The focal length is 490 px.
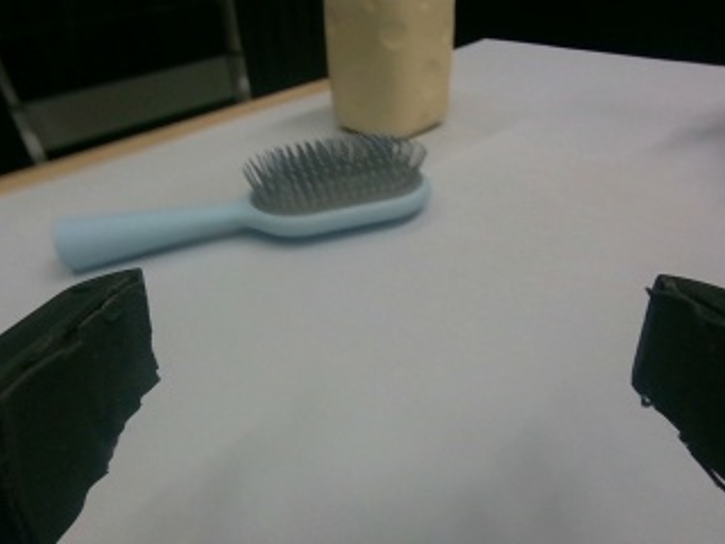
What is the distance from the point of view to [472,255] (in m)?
0.28

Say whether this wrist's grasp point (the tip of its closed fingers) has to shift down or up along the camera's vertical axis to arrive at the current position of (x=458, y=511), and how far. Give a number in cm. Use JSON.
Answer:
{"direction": "down", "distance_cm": 7.0}

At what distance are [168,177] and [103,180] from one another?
0.05 metres

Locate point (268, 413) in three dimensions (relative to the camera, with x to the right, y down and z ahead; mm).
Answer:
(-37, 56, 194)

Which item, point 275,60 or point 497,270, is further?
point 275,60

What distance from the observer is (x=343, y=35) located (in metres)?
0.38

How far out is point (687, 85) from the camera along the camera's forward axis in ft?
1.61

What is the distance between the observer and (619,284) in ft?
0.82

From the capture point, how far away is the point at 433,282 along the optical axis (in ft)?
0.84

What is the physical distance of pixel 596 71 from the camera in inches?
21.60

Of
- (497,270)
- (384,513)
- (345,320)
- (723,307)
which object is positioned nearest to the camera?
(723,307)

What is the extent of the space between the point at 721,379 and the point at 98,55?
1840 millimetres

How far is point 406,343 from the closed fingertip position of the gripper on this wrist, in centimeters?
11.3

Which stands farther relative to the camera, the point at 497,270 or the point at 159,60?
the point at 159,60

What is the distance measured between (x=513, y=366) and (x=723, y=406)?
0.14 meters

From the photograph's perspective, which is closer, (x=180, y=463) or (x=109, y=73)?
(x=180, y=463)

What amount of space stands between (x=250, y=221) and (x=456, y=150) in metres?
0.19

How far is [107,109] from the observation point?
1.60 meters

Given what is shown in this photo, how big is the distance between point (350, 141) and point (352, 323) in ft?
0.44

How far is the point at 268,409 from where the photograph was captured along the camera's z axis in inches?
7.69

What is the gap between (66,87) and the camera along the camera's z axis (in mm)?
1489

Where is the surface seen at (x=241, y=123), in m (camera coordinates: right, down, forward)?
(-0.118, -0.144, 0.475)

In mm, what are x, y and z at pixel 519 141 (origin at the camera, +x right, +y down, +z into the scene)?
(127, -106, 403)

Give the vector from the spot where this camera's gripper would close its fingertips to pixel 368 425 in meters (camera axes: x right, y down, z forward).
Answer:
(-0.004, 0.051, 0.074)

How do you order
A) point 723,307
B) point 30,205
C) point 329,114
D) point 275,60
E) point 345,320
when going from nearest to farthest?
point 723,307 < point 345,320 < point 30,205 < point 329,114 < point 275,60

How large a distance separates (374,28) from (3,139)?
1540 millimetres

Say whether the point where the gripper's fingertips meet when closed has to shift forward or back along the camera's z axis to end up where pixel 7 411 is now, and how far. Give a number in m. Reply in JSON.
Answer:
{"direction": "back", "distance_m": 0.057}
